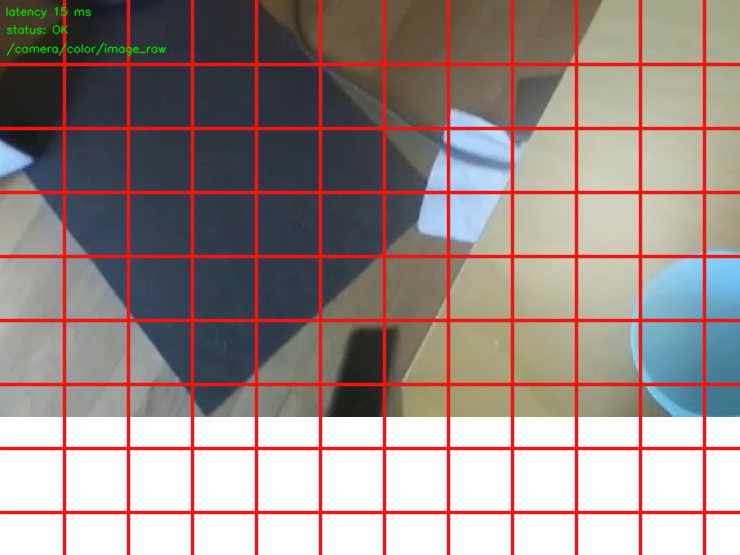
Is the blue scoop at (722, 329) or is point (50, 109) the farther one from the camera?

Point (50, 109)

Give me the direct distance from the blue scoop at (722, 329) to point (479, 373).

11 cm

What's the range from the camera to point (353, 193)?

134 cm

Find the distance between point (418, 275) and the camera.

129 cm

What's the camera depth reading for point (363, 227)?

132 cm

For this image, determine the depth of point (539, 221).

47 cm

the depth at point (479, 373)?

46 cm

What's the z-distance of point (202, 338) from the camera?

135 cm

